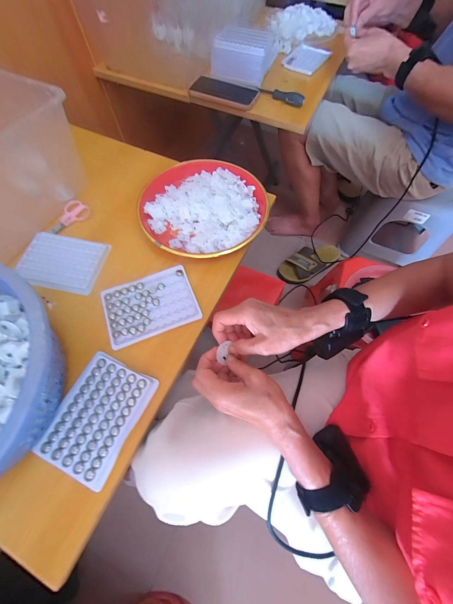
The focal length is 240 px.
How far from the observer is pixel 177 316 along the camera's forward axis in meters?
0.35

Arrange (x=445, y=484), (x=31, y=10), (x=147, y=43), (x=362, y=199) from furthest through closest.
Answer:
(x=362, y=199) → (x=147, y=43) → (x=31, y=10) → (x=445, y=484)

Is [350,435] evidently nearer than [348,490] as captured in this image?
No

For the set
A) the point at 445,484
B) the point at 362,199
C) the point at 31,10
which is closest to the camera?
the point at 445,484

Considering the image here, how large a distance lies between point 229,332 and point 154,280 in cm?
14.7

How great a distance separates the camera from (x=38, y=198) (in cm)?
46.8

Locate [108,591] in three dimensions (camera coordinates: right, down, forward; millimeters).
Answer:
(-290, 714, 593)

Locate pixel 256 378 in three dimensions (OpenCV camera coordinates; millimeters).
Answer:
(34, 87, 276)

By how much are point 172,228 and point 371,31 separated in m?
0.64

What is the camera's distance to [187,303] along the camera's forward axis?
360 mm

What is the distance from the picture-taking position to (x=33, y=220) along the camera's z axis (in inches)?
19.74

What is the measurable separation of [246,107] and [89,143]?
1.157 feet

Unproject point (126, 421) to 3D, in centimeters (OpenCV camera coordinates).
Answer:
(-11.9, 14.3, 28.8)

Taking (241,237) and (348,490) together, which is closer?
(348,490)

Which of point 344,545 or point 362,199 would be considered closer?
point 344,545

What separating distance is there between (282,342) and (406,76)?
68.7cm

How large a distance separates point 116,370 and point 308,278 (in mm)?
779

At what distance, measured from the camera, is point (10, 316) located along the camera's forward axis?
0.958 feet

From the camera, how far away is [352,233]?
40.15 inches

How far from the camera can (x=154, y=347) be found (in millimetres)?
331

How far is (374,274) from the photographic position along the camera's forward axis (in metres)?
0.64

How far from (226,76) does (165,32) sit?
27.3 cm

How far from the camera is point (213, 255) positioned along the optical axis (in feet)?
1.21
